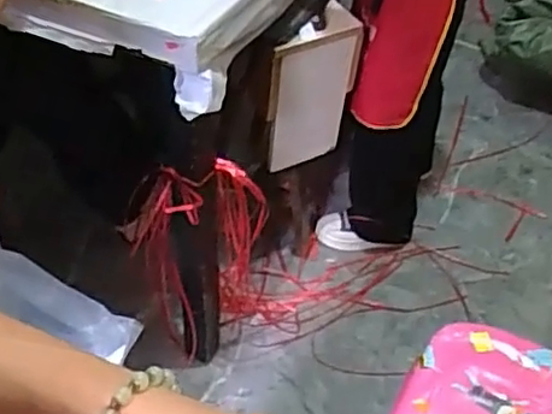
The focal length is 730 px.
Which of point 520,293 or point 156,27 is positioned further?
point 520,293

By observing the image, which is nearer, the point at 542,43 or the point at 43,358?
the point at 43,358

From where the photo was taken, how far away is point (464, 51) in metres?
2.237

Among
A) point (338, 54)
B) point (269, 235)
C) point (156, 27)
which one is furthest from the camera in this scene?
point (269, 235)

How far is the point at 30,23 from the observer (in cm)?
102.3

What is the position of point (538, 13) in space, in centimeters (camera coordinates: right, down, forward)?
(69.7, -51.4, 191.5)

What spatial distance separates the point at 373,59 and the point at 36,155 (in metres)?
0.761

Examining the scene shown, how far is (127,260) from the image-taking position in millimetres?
1590

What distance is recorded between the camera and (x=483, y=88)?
82.20 inches

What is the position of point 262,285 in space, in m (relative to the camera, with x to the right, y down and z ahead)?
(-0.032, 0.181, 1.693)

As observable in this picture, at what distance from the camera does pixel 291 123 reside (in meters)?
1.409

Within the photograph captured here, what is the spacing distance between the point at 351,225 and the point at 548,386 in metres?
1.039

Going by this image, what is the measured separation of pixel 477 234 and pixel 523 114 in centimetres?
42.9

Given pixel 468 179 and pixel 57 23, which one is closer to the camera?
pixel 57 23

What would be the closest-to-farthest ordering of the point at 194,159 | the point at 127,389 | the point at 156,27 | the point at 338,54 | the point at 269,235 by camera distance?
the point at 127,389 → the point at 156,27 → the point at 338,54 → the point at 194,159 → the point at 269,235

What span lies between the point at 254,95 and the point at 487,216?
2.292 feet

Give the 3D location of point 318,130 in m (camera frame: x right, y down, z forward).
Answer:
(0.085, -0.152, 1.437)

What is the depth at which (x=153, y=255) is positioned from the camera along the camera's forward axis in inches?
61.99

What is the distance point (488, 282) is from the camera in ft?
5.550

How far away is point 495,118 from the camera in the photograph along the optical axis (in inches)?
78.43

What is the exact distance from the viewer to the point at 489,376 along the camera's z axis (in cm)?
70.2

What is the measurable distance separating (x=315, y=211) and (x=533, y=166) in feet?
1.920

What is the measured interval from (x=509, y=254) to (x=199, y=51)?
1.070 m
